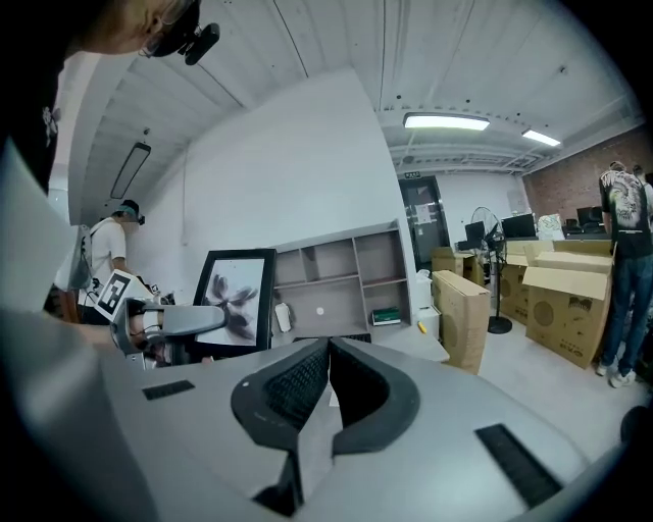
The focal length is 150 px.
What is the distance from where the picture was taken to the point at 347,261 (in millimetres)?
962

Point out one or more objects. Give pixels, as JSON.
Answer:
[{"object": "shelf", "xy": [345, 272]}]

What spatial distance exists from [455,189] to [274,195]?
13.734 ft

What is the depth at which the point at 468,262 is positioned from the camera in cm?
211.2

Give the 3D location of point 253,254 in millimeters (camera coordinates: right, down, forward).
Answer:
(-111, -10, 215)

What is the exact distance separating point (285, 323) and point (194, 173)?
5.801ft

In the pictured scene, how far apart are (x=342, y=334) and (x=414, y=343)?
421mm

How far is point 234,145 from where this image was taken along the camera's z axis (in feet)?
3.52

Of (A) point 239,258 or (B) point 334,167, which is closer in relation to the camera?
(A) point 239,258

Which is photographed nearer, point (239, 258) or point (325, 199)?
point (239, 258)

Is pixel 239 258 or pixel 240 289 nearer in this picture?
pixel 240 289

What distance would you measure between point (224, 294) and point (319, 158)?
3.524 feet

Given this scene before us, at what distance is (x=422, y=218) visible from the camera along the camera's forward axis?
323.0cm

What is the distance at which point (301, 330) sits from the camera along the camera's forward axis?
3.381 ft

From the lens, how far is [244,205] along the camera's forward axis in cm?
108.0

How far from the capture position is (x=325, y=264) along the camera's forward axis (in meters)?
0.99

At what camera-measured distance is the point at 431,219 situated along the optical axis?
10.454ft

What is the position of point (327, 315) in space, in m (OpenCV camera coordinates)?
(-0.009, 0.373, 1.017)
